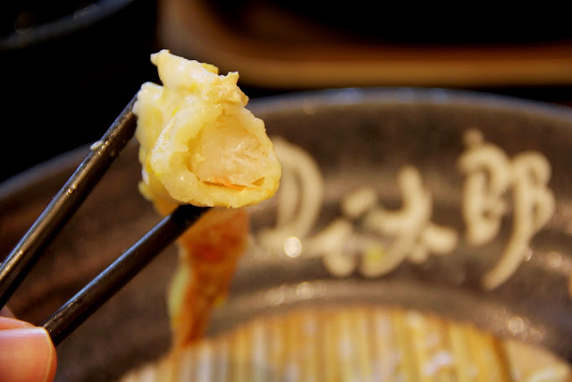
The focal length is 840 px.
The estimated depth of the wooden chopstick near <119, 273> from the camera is 20.5 cm.
